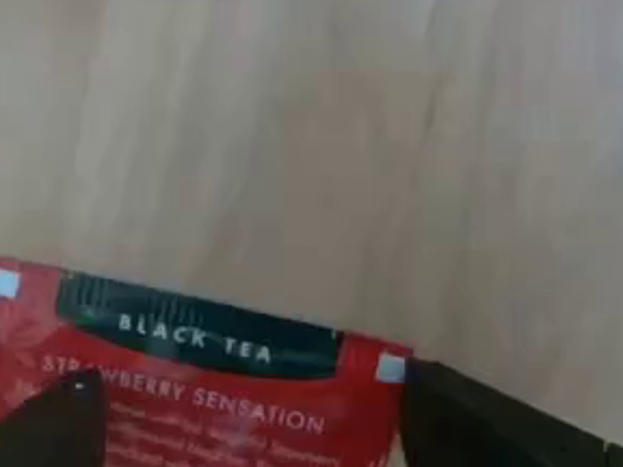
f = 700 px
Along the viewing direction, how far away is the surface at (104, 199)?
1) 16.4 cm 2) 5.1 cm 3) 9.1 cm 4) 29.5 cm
3)
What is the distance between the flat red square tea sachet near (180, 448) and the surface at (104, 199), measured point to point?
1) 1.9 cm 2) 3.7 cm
2)
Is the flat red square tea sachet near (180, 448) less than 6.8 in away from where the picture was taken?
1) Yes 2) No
1)
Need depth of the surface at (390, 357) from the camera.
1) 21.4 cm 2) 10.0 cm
2)
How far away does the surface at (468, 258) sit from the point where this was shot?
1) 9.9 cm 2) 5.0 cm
1)
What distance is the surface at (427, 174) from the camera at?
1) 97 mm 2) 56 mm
1)
